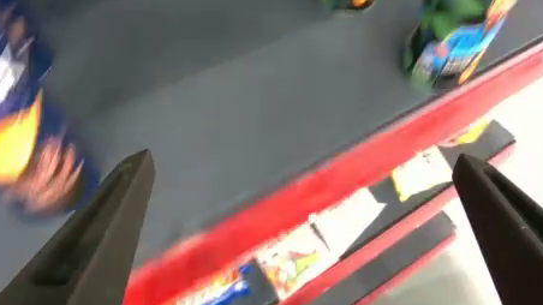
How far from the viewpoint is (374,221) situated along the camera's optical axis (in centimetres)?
74.5

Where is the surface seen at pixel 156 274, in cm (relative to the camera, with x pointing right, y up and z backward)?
(-8.1, -8.7, -27.6)

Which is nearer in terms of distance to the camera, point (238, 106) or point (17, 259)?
point (17, 259)

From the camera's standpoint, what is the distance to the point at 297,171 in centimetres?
31.8

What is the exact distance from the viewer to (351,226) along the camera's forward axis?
28.75 inches

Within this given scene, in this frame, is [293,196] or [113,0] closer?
[293,196]

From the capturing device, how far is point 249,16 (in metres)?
0.434

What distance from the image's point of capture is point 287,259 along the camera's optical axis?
0.686 m

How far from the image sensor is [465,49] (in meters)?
0.331

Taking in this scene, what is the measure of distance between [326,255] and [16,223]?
0.519 meters

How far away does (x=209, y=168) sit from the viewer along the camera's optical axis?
0.320 metres

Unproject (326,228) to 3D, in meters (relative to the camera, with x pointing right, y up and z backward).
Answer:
(0.101, -0.142, -0.722)

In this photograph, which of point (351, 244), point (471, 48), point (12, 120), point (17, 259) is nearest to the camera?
point (12, 120)

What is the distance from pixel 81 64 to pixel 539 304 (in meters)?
0.406

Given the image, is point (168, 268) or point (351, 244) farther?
point (351, 244)

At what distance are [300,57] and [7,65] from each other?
26.2 cm

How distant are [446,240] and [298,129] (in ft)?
3.347

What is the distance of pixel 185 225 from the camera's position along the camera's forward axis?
28.9cm

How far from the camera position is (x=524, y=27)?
41.9cm

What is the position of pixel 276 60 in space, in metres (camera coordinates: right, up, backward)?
(0.006, 0.089, -0.396)

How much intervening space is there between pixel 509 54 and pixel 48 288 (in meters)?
0.440

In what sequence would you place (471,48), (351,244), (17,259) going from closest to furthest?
(17,259)
(471,48)
(351,244)

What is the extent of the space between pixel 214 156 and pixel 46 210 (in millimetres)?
127
